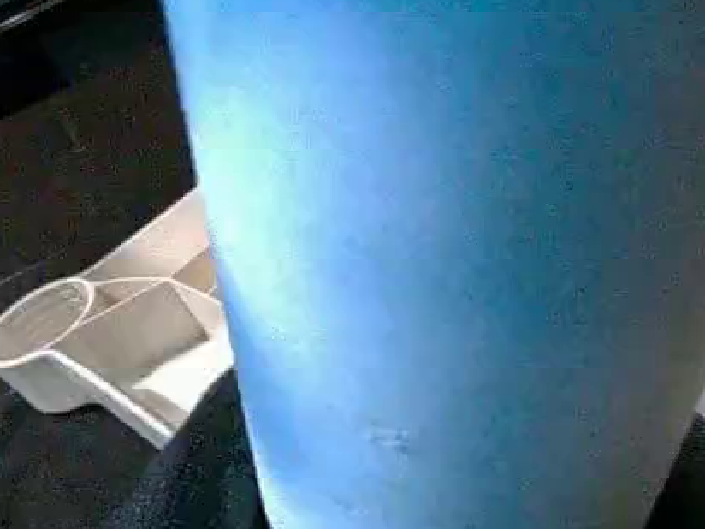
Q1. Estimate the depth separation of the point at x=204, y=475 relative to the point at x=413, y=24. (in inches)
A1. around 1.4 inches

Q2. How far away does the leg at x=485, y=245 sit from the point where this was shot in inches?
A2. around 1.7 inches

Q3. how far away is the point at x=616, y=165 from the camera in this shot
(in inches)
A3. around 1.6 inches

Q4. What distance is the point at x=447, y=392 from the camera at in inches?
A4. around 1.9 inches

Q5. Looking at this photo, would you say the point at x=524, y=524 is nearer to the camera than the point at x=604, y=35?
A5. no

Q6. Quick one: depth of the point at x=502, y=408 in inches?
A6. around 1.9 inches

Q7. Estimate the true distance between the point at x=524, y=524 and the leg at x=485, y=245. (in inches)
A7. around 1.1 inches

